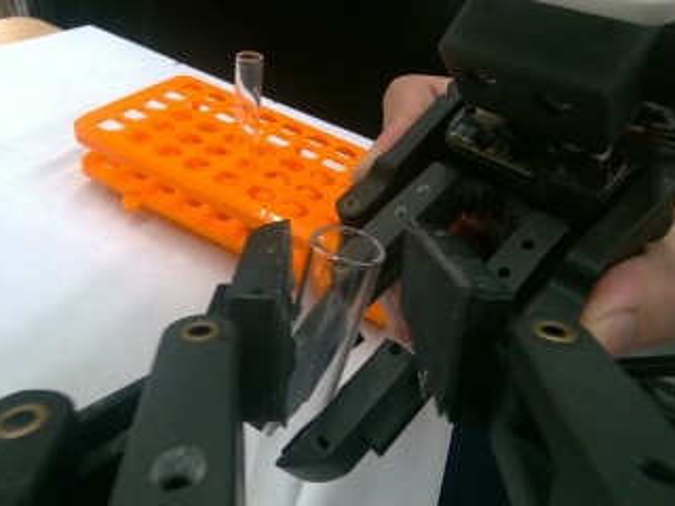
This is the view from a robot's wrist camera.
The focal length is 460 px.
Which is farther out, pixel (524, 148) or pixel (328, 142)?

Looks like pixel (328, 142).

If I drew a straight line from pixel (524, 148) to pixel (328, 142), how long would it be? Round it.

Around 23 cm, point to point.

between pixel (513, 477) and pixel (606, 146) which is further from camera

pixel (606, 146)

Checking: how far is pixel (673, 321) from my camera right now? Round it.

Maybe 13 cm.

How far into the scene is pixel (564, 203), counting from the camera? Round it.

I'd estimate 13 cm.

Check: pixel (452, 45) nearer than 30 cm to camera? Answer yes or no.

yes

